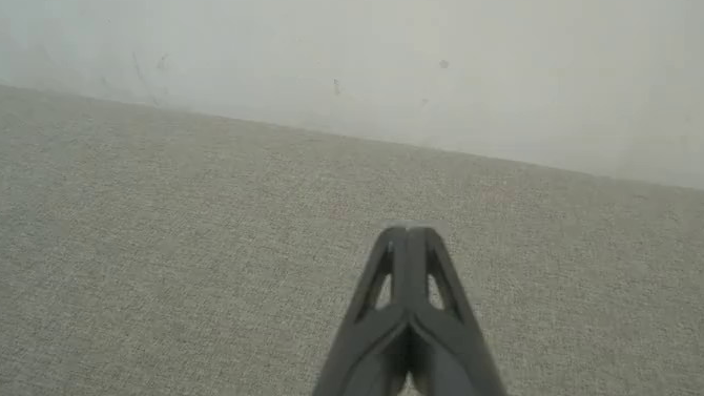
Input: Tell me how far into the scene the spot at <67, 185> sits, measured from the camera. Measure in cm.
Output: Looks like 40.0 centimetres.
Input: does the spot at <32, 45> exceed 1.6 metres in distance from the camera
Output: no
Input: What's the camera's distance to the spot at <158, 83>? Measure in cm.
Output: I'd estimate 69.2 centimetres.
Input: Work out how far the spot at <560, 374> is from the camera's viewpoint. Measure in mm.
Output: Looks like 268 millimetres.
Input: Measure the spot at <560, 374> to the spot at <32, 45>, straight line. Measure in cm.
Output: My estimate is 75.6 centimetres.
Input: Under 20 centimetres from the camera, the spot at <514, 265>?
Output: no
